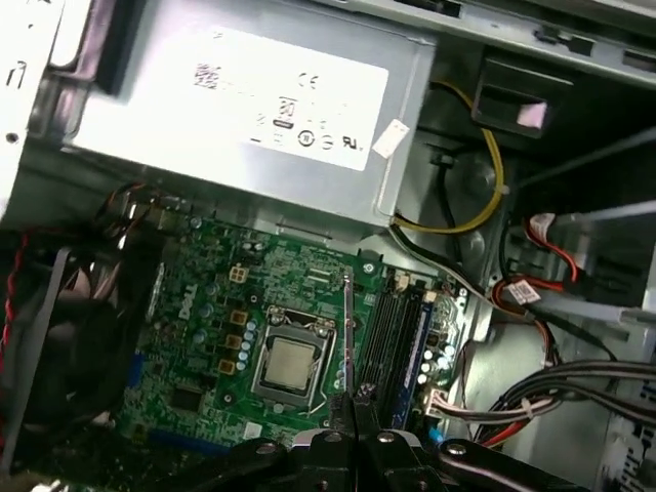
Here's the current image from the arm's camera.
From where the picture was taken, the motherboard @ column 196, row 338 is about 29.2 centimetres away.
The surface at column 252, row 227 appears at a camera distance of 30.7 centimetres.
The estimated depth of the grey power supply @ column 237, row 114 from the camera is 16.1 centimetres.
Going straight from the surface at column 286, row 265 to the grey power supply @ column 237, row 114 covers 15.6 centimetres.
The distance between the lens and the surface at column 454, row 369 is 29.9 centimetres.
From the motherboard @ column 196, row 338 to the surface at column 424, row 254 it is 17.8 centimetres.
The camera sees the surface at column 336, row 303 at a depth of 30.3 centimetres.
Taking depth into account, the surface at column 454, row 369 and the surface at column 226, row 251 are 19.0 centimetres apart.
